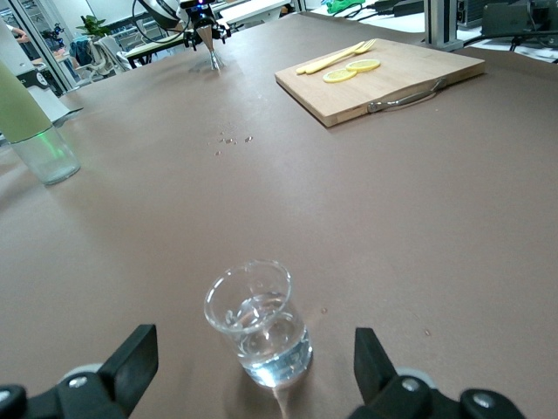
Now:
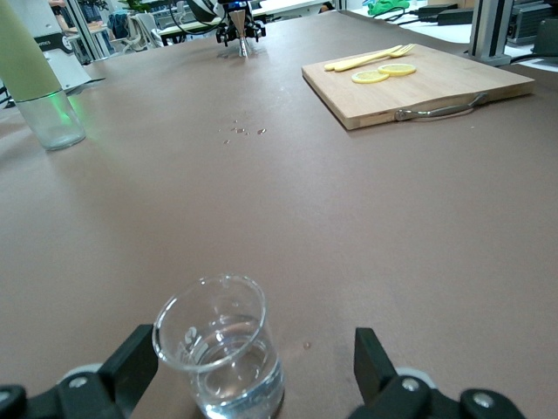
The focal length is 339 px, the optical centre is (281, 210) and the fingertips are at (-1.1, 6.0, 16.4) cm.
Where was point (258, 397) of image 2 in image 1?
[294, 354]
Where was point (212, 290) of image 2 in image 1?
[241, 275]
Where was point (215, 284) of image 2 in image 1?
[242, 271]
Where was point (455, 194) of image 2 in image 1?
[430, 170]
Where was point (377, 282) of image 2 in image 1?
[374, 252]
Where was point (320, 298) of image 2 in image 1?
[328, 272]
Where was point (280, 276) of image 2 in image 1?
[291, 260]
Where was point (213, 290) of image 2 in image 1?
[242, 275]
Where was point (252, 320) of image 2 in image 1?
[280, 296]
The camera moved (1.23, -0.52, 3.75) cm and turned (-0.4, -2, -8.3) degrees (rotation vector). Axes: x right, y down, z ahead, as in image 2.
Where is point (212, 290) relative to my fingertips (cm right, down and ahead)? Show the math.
Same point in image 1: (241, 275)
Lens distortion: small
Without the rotation = (241, 275) rotated by (0.4, 2, 8.3) degrees = (244, 267)
Disparity in x = 244 - 212 = 32 px
Pixels from centre = 244 - 281 = -37 px
Depth = (focal length × move right - pixels from centre × move ahead) / disparity = (339 × 1.23 - (-37) × 3.75) / 32 = (416.97 - (-138.75)) / 32 = 555.72 / 32 = 17.4 cm
Right of the camera = (x - centre x) × depth / focal length = (212 - 281) × 17.4 / 339 = -3.5 cm
Down from the camera = (y - centre y) × depth / focal length = (290 - 210) × 17.4 / 339 = 4.1 cm
From the fingertips = (right, down, depth) - fingertips = (-3.5, 4.1, 17.4) - (-1.1, 6.0, 16.4) = (-2.4, -1.9, 1.0) cm
Between the fingers? maybe
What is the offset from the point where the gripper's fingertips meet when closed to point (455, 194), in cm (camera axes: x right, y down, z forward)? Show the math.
Same point in image 1: (430, 170)
Lens distortion: small
Without the rotation = (430, 170) rotated by (0.4, 2, 8.3) degrees = (449, 190)
Disparity in x = 449 - 455 = -6 px, too small to triangulate
Depth ≈ 27.3 cm
Right of the camera ≈ 14.2 cm
Down from the camera ≈ -1.4 cm
From the fingertips = (right, down, depth) - fingertips = (14.2, -1.4, 27.3) - (-1.1, 6.0, 16.4) = (15.3, -7.4, 10.9) cm
Between the fingers? no
